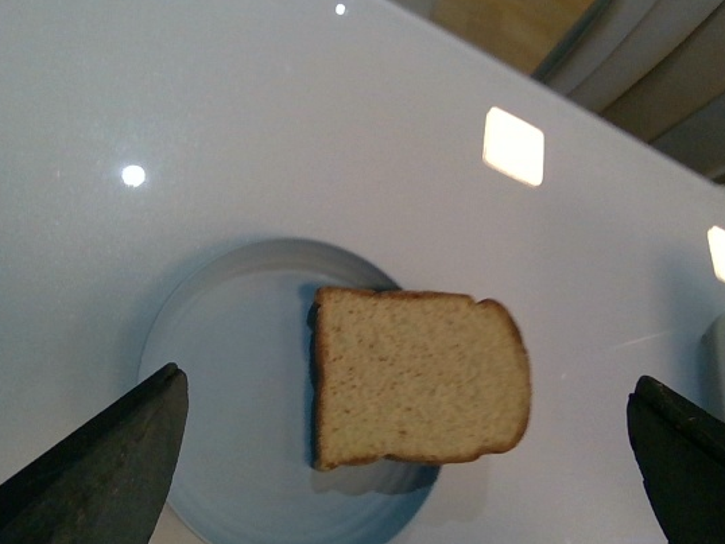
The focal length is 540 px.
1. Which one is more distant from the lens: the plate at (229,403) or the point at (49,0)?
point at (49,0)
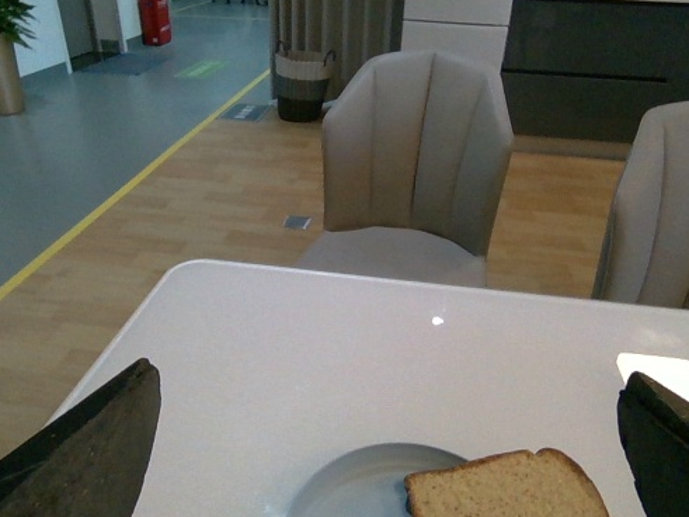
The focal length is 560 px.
2. Which one is more distant from the lens: the point at (345,467) or the point at (229,403)?
point at (229,403)
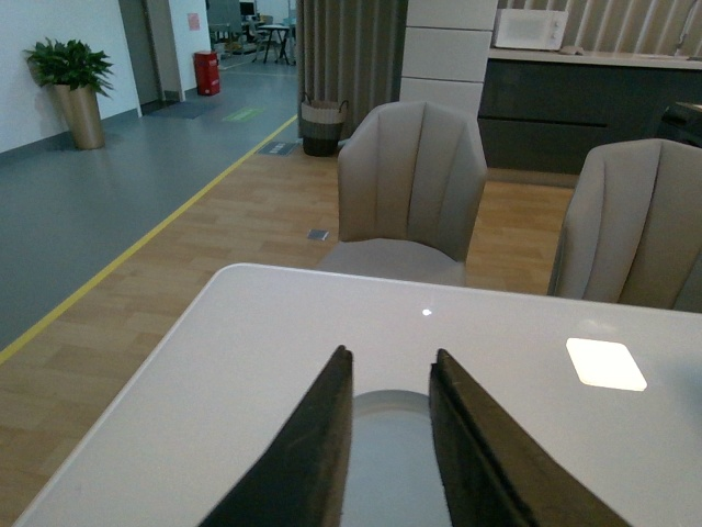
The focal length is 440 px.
3. Which one is more distant from the lens: the point at (335,490) or the point at (558,348)?
point at (558,348)
